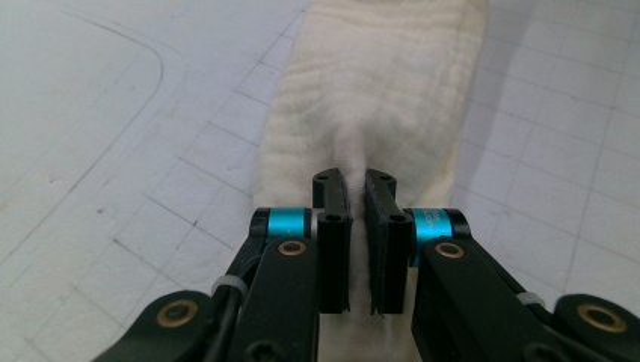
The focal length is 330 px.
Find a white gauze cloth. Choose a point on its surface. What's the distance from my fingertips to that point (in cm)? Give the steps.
Where the fingertips would meet: pixel (348, 202), depth ~ 11.4 cm
White gauze cloth: pixel (367, 107), depth ~ 10.2 cm
Forward = object depth - fingertip depth = 10.2 - 11.4 = -1.2 cm
Right of the fingertips ~ 0.5 cm
Down from the fingertips ~ -3.0 cm
Distance = sqrt(forward**2 + right**2 + down**2) = sqrt((-1.2)**2 + 0.5**2 + (-3.0)**2) = 3.3 cm
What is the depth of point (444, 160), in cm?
10.7
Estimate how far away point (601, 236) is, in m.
0.108
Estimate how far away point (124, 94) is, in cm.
15.4
